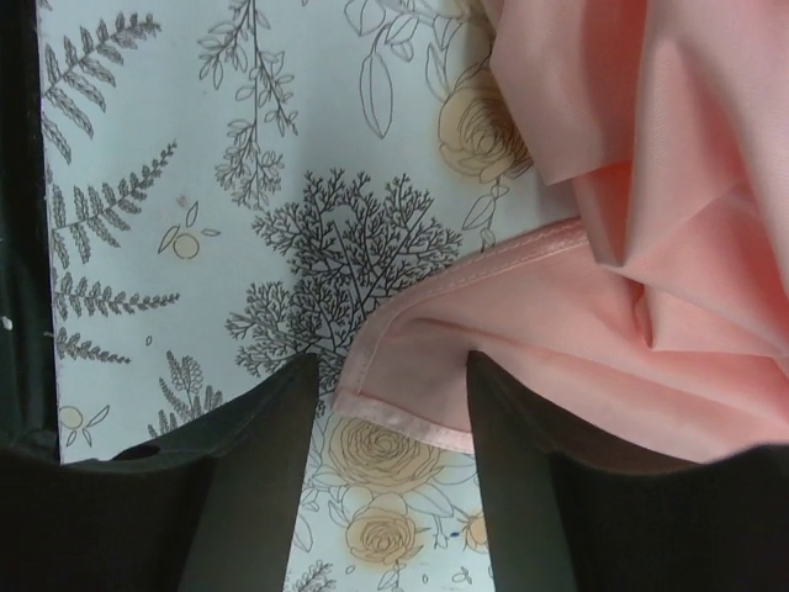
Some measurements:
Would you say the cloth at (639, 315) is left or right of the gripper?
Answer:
right
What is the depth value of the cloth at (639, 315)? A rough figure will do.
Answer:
14 cm
